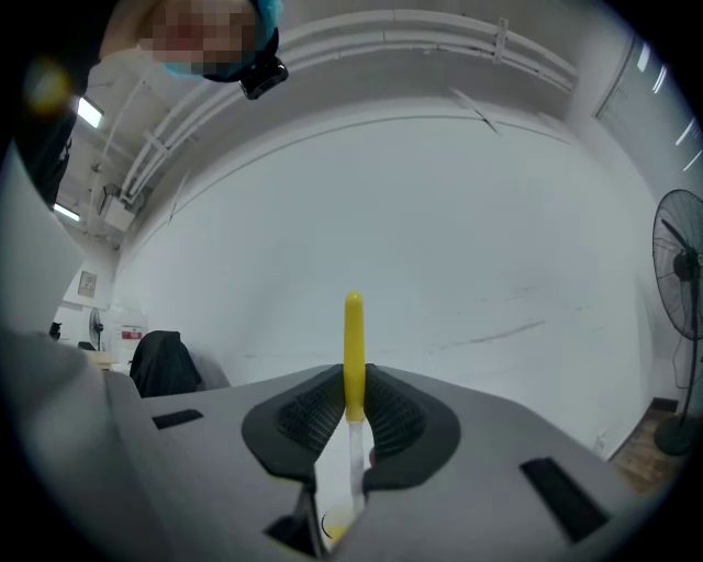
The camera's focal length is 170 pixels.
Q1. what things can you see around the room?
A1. i can see standing fans, ceiling lights, pipes, a big wall, something draped in dark cloth and part of a person.

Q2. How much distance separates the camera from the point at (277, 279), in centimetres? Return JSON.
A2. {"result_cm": 56.7}

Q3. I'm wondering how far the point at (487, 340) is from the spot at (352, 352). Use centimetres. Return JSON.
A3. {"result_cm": 49.4}

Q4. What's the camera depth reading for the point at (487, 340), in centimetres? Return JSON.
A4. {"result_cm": 38.5}

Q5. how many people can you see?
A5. there's one person, partly in view at the top left.

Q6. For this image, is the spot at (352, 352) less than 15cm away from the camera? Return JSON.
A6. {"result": true}

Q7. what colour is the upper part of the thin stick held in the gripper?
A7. the upper part is yellow.

